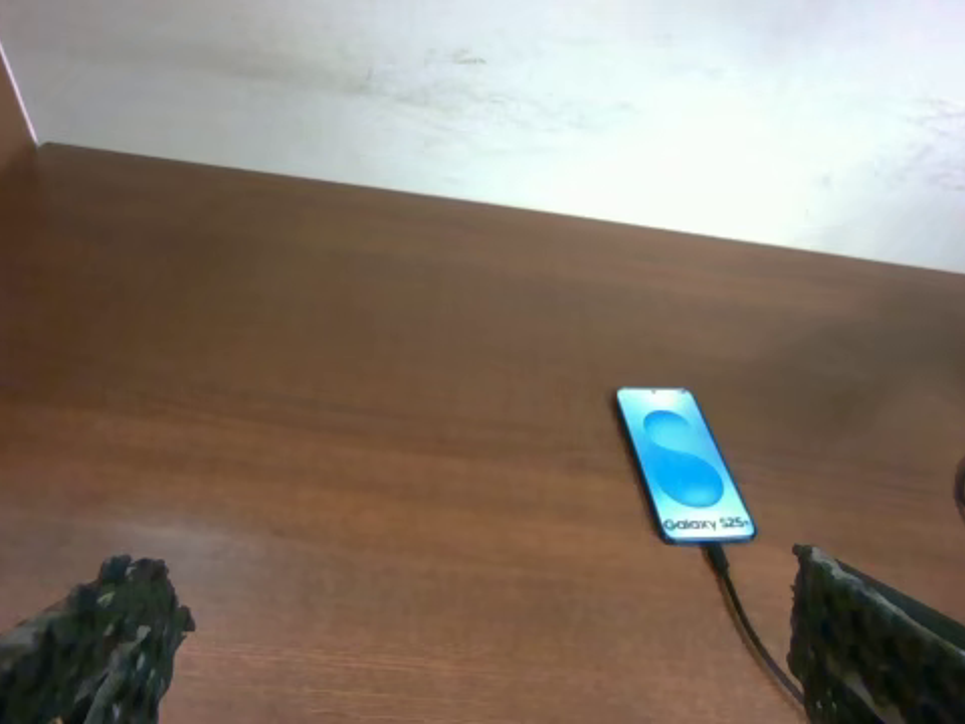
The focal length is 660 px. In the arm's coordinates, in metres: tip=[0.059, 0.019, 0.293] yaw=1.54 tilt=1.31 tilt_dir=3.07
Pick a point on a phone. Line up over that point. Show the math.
Phone: pixel (700, 511)
Going straight down, the gripper lands: below the image
Error right in the image ≈ 0.207 m
Error up in the image ≈ 0.252 m
Image right, in the arm's axes = (cos(yaw), sin(yaw)) = (cos(1.54), sin(1.54)) = (0.031, 1.000)
Image up, in the arm's axes = (-sin(yaw), cos(yaw)) = (-1.000, 0.031)
Move = error right × image right + error up × image up = 0.207 × (0.031, 1.000) + 0.252 × (-1.000, 0.031) = (-0.246, 0.215) m
Goal = tip + move = (0.059, 0.019) + (-0.246, 0.215) = (-0.187, 0.234) m
Distance to move = √((-0.246)² + 0.215²) = 0.327 m
Lined up already (within 0.02 m)? 0.327 ≥ 0.02, so no
